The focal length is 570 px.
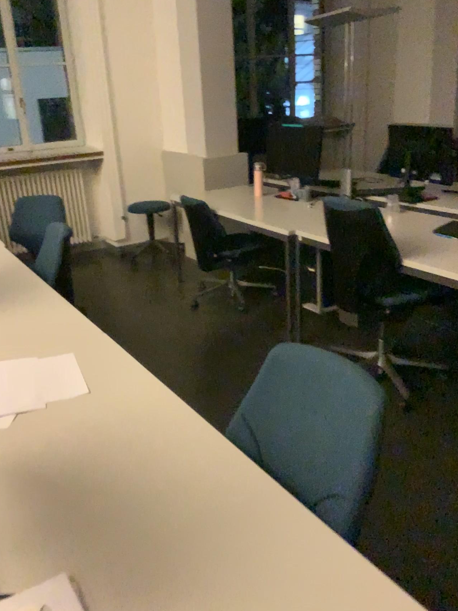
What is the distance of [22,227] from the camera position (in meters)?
4.25

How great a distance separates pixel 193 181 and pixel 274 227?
1729mm

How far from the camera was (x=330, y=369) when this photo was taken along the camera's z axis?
1.25 metres

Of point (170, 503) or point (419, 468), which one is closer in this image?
point (170, 503)

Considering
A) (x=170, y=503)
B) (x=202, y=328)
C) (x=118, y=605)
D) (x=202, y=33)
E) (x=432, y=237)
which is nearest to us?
(x=118, y=605)

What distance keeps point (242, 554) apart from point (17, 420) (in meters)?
0.74

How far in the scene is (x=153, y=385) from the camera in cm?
161

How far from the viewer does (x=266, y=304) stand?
13.9ft

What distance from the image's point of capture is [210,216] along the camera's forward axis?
4.20 m

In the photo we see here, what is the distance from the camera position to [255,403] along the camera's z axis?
138 centimetres

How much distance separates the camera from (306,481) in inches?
48.3

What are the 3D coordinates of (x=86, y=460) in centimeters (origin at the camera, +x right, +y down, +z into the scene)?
(-32, 35, 130)

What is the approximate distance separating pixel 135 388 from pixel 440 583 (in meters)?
1.17

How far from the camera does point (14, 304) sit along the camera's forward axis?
2.31m

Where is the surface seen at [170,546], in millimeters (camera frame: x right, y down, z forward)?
(-107, 435, 1047)

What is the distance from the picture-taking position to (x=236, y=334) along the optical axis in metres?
3.72

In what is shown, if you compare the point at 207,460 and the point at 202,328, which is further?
the point at 202,328

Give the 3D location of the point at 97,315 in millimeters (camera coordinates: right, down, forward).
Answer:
(-937, 71, 4074)

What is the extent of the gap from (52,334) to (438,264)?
168cm

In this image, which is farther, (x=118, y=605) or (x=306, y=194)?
(x=306, y=194)

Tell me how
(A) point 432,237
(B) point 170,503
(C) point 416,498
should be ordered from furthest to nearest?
(A) point 432,237 → (C) point 416,498 → (B) point 170,503

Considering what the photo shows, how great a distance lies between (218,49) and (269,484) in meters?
4.46

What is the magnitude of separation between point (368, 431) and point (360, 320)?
1.93m
